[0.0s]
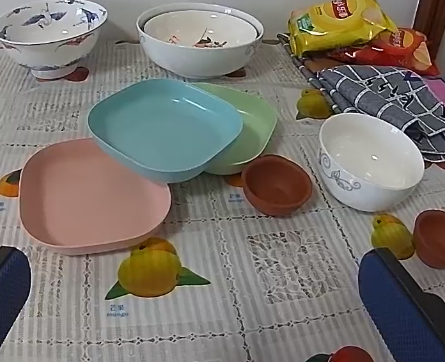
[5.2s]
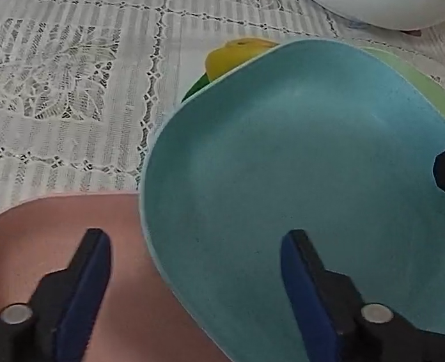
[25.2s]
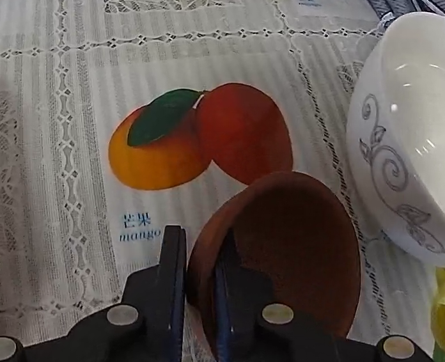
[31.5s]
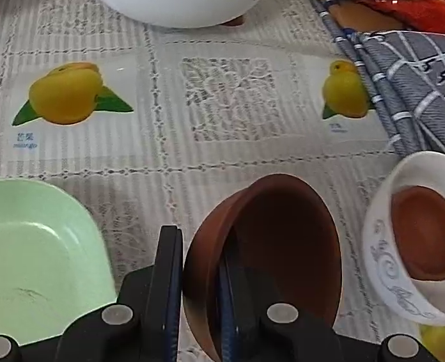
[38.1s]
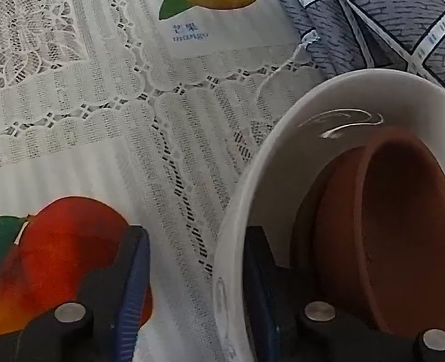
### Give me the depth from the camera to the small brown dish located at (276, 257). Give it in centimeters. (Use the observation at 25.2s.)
The depth is 13.0 cm.

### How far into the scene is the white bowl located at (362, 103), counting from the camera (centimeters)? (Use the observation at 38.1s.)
Close to 11.6 cm.

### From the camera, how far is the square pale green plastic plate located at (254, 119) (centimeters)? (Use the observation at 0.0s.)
48.3 cm.

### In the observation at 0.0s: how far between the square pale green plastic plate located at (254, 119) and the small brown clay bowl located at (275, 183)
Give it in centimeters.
Straight line: 10.6 cm.

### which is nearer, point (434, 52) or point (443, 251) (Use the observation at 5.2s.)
Point (443, 251) is closer to the camera.

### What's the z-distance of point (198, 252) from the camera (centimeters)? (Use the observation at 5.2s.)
The camera is 12.5 cm from point (198, 252).

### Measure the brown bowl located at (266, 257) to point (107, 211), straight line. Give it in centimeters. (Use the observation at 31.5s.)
Around 13.8 cm.

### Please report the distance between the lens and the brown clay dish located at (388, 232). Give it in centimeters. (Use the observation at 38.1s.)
Estimated at 12.6 cm.

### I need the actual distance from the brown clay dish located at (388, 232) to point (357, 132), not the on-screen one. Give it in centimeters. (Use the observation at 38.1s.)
3.6 cm or so.

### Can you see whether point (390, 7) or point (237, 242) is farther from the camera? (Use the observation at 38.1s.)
Point (390, 7), by depth.

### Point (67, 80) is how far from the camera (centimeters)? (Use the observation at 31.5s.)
27.3 cm or so.

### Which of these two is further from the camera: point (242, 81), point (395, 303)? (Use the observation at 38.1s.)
Point (242, 81) is farther.

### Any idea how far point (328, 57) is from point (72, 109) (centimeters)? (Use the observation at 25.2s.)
Close to 14.2 cm.

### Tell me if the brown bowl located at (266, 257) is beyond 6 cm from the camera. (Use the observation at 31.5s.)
Yes.

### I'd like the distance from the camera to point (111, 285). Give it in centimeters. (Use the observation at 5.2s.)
14.7 cm, roughly.

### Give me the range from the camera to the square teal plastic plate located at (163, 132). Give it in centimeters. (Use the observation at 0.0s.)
I'd estimate 41.0 cm.

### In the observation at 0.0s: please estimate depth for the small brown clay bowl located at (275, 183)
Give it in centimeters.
41.5 cm or so.

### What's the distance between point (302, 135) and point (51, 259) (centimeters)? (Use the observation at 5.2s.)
Looks like 11.3 cm.

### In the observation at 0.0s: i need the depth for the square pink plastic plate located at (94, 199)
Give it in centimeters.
Roughly 37.4 cm.

